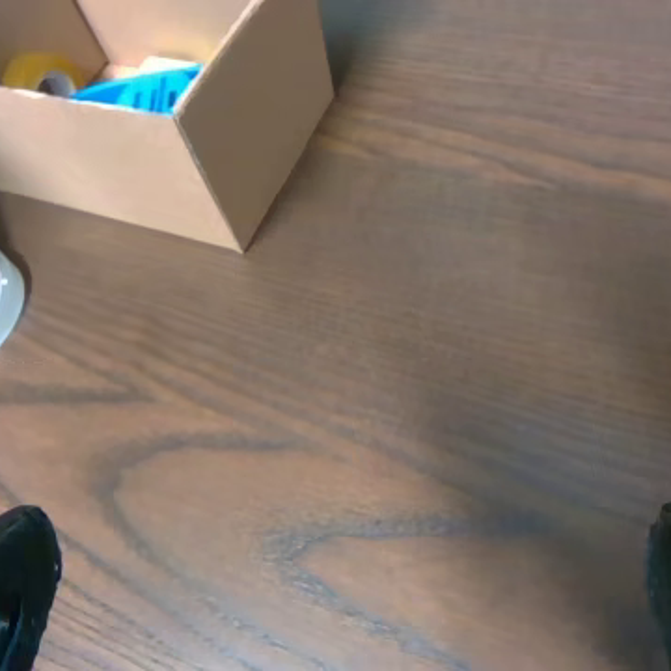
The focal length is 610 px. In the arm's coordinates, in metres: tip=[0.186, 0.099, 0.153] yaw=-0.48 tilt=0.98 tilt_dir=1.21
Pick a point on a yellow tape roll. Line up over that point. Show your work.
Yellow tape roll: at (40, 71)
Where the gripper would land: (416, 637)
Offset right in the picture ~ -0.220 m
Offset up in the picture ~ 0.316 m
Picture right, in the arm's axes = (cos(yaw), sin(yaw)) = (cos(-0.48), sin(-0.48)) = (0.887, -0.462)
Picture up, in the arm's axes = (-sin(yaw), cos(yaw)) = (0.462, 0.887)
Move = offset right * picture right + offset up * picture up = -0.220 * (0.887, -0.462) + 0.316 * (0.462, 0.887) = (-0.049, 0.382) m
Target = tip + move = (0.186, 0.099) + (-0.049, 0.382) = (0.137, 0.481) m
Length of the move = sqrt((-0.049)**2 + 0.382**2) = 0.385 m
Lined up before the move (within 0.02 m)? 0.385 >= 0.02, so no
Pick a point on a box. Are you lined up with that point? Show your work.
Box: at (179, 174)
Where the gripper would land: (416, 637)
Offset right in the picture ~ -0.101 m
Offset up in the picture ~ 0.196 m
Picture right, in the arm's axes = (cos(yaw), sin(yaw)) = (cos(-0.48), sin(-0.48)) = (0.887, -0.462)
Picture up, in the arm's axes = (-sin(yaw), cos(yaw)) = (0.462, 0.887)
Move = offset right * picture right + offset up * picture up = -0.101 * (0.887, -0.462) + 0.196 * (0.462, 0.887) = (0.001, 0.221) m
Target = tip + move = (0.186, 0.099) + (0.001, 0.221) = (0.187, 0.320) m
Length of the move = sqrt(0.001**2 + 0.221**2) = 0.221 m
Lined up (within 0.02 m)? 0.221 >= 0.02, so no
